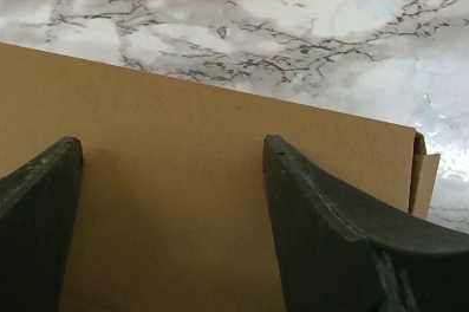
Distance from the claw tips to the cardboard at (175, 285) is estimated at 4 cm.
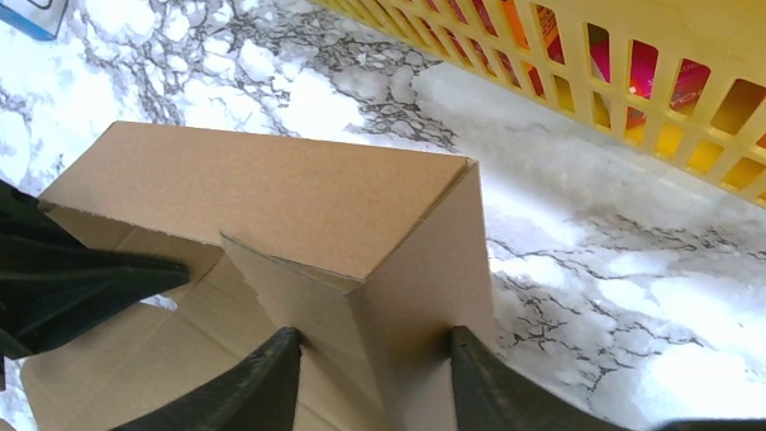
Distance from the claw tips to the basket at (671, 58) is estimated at 12 cm.
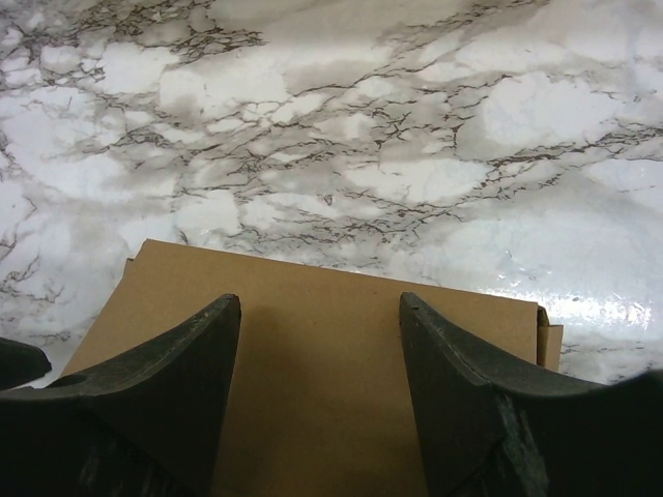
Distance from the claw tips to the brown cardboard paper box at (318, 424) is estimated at 4 cm.
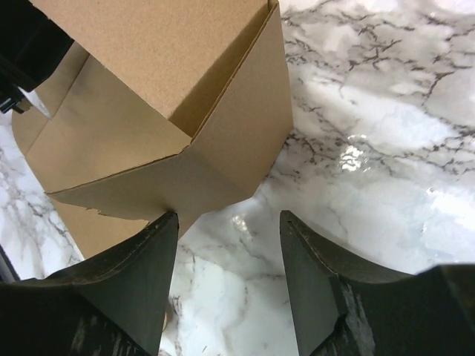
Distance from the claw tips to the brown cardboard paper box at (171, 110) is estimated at 7 cm.
